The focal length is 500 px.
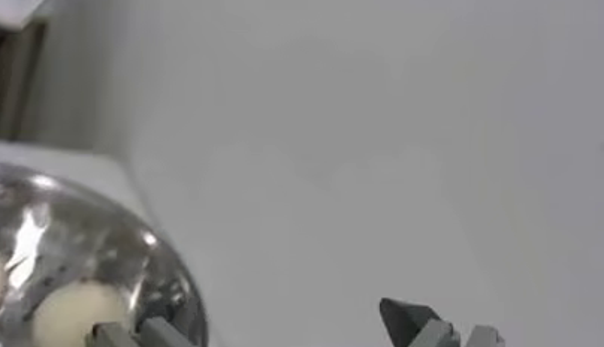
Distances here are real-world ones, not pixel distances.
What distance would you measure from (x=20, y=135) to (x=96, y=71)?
526 millimetres

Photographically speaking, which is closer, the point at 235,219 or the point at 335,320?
the point at 335,320

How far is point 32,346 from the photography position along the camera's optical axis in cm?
35.1

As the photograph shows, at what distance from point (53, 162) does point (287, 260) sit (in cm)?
49.4

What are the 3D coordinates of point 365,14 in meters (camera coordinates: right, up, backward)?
(0.068, 0.173, -0.554)

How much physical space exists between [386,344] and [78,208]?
1.049 ft

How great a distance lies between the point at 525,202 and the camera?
40.7 cm

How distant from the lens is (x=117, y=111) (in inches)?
40.17

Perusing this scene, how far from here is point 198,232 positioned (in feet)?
2.43

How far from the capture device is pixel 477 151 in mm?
441

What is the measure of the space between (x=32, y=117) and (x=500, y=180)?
4.864 feet

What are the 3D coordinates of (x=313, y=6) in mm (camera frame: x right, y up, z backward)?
(12, 203, -617)

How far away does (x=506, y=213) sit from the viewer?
417mm

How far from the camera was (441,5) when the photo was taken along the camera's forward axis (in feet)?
1.60

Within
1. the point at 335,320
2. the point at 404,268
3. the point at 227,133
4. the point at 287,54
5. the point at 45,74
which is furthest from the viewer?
the point at 45,74

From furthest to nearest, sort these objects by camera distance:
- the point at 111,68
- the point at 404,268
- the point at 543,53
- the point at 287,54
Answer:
the point at 111,68, the point at 287,54, the point at 404,268, the point at 543,53

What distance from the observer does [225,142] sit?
71.8cm

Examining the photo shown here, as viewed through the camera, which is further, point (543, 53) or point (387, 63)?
point (387, 63)

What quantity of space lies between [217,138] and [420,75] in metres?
0.34

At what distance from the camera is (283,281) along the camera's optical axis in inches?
23.37

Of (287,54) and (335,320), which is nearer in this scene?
(335,320)

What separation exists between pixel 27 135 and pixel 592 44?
1.53 m

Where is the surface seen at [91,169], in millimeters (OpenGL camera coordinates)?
(-378, 7, -865)
